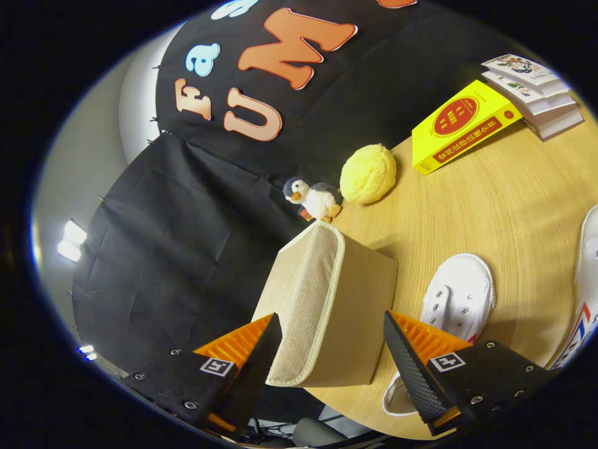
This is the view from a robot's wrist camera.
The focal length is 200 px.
Q1. Give the depth of point column 422, row 254 relative to the camera. Answer in a sentence.
A1. Point column 422, row 254 appears at a camera distance of 11.1 inches.

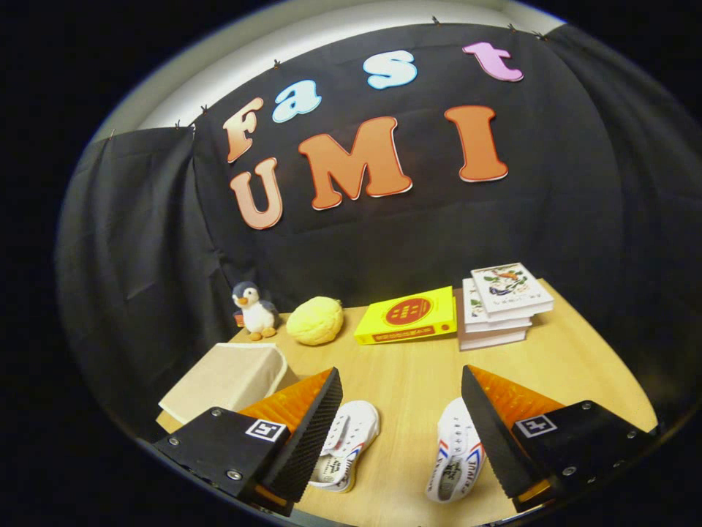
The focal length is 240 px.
Q2. Give the depth of point column 474, row 271 relative to the camera. Answer in a sentence.
A2. Point column 474, row 271 appears at a camera distance of 23.3 inches.

